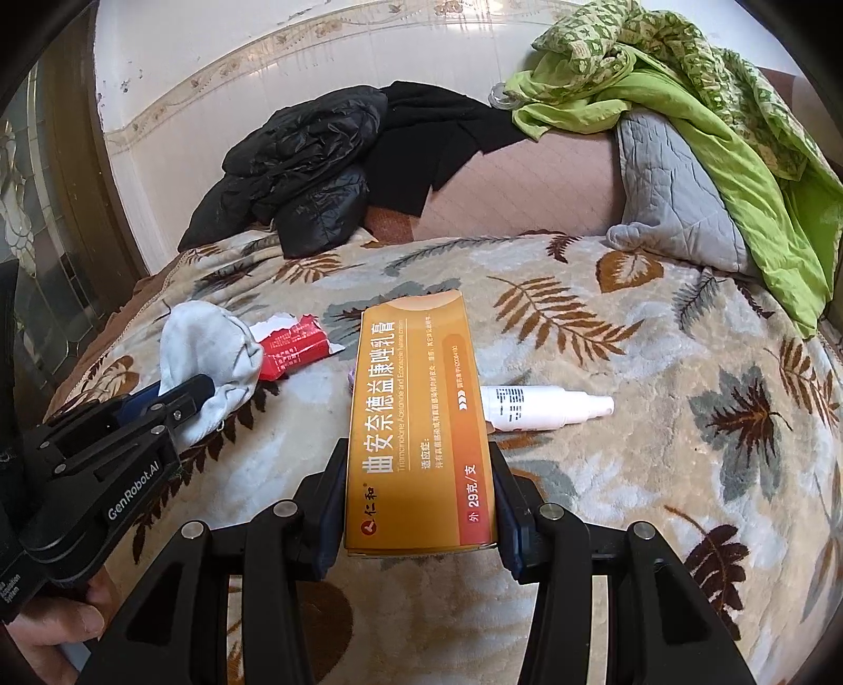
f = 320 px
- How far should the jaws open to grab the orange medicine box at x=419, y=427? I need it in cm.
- Roughly 4.5 cm.
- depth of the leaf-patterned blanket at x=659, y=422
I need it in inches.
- I'd say 7.2 in.
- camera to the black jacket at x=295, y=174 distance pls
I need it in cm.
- 45.0 cm from the camera.
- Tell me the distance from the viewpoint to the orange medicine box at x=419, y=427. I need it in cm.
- It's roughly 10.4 cm from the lens.
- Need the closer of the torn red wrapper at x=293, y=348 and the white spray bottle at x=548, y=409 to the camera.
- The white spray bottle, I think.
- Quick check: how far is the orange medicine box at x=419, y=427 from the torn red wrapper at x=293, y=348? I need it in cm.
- 19.3 cm or so.
